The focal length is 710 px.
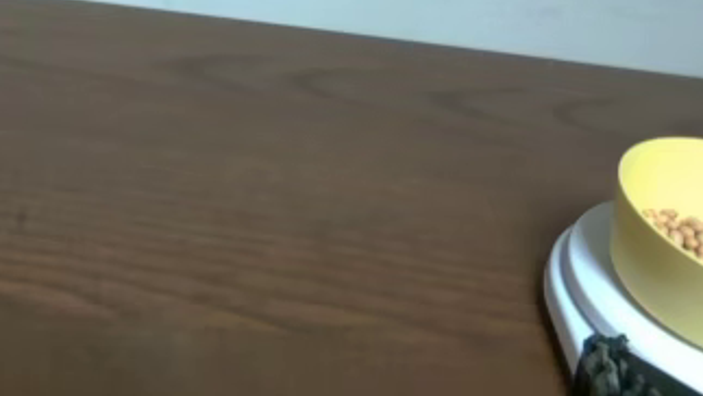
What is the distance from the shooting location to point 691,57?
0.666 meters

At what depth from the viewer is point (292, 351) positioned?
316 millimetres

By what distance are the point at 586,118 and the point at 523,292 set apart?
23.1cm

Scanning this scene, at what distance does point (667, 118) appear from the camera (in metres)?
0.589

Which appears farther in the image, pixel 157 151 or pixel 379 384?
pixel 157 151

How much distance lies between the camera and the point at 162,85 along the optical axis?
47.9 centimetres

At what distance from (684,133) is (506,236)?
24.1 centimetres

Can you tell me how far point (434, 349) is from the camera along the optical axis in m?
0.334

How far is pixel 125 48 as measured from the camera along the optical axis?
51.0 cm

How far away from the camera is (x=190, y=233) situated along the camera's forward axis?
36.2cm

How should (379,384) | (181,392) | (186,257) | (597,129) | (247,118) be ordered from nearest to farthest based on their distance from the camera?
(181,392) < (379,384) < (186,257) < (247,118) < (597,129)

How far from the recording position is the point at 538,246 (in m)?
0.415

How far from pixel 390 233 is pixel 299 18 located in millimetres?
277

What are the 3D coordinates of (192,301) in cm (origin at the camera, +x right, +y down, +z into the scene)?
(-7.4, 4.8, 32.6)

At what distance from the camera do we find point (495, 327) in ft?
1.164

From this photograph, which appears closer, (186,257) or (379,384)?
(379,384)

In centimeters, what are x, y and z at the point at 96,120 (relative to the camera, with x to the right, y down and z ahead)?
(-16.0, -4.8, 42.8)

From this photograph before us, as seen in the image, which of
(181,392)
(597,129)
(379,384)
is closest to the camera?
(181,392)

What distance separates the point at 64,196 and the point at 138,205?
40 mm

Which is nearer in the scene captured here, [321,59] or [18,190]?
[18,190]

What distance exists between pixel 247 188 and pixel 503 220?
15.2 cm

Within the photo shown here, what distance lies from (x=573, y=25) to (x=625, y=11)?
0.149 ft

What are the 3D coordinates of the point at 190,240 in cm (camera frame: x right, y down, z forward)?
(-8.3, 2.1, 35.9)
